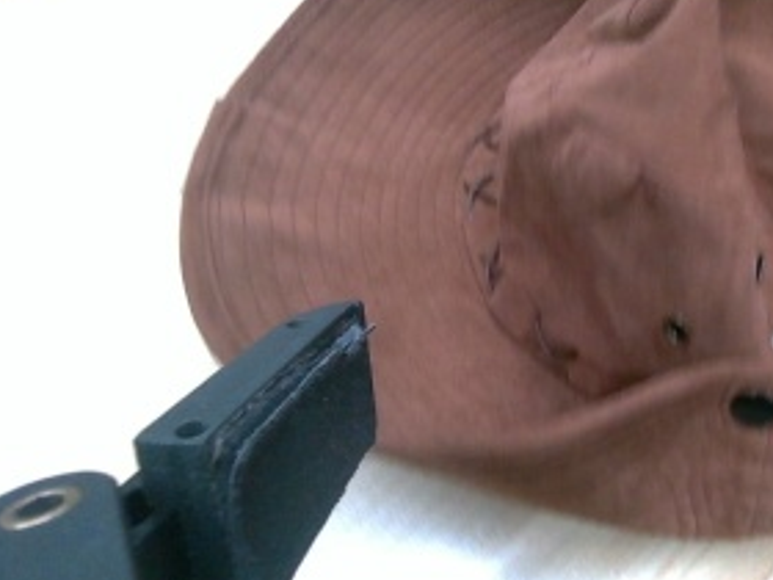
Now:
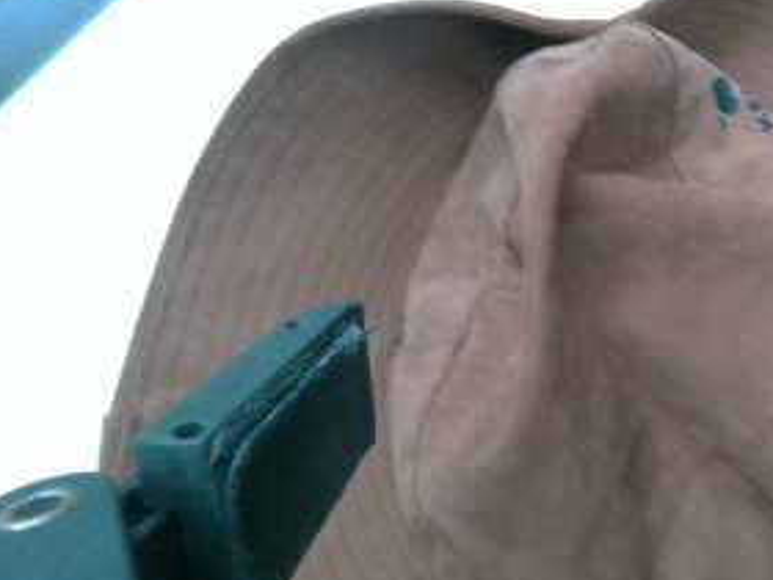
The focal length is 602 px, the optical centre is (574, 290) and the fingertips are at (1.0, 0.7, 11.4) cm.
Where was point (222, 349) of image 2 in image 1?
[323, 103]
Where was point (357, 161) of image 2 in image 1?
[476, 5]
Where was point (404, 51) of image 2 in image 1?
out of view
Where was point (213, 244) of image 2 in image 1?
[341, 22]
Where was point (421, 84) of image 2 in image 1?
out of view
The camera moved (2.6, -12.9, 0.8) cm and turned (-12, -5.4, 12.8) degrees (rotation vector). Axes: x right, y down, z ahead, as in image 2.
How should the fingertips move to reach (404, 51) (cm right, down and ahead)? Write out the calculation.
Same point in image 1: out of view, so can't triangulate
Depth: about 23.8 cm
Right of the camera = (x - centre x) * depth / focal length = (404 - 574) * 23.8 / 602 = -6.7 cm
Down from the camera = (y - centre y) * depth / focal length = (51 - 290) * 23.8 / 602 = -9.4 cm
From the fingertips = (right, down, depth) - fingertips = (-6.7, -9.4, 23.8) - (1.0, 0.7, 11.4) = (-7.7, -10.1, 12.4) cm
Would the fingertips close on that exact spot? no
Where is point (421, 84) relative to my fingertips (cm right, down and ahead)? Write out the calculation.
Same point in image 1: out of view, so can't triangulate
Depth: about 24.3 cm
Right of the camera = (x - centre x) * depth / focal length = (421 - 574) * 24.3 / 602 = -6.2 cm
Down from the camera = (y - centre y) * depth / focal length = (84 - 290) * 24.3 / 602 = -8.3 cm
From the fingertips = (right, down, depth) - fingertips = (-6.2, -8.3, 24.3) - (1.0, 0.7, 11.4) = (-7.2, -9.0, 12.9) cm
Would the fingertips close on that exact spot? no
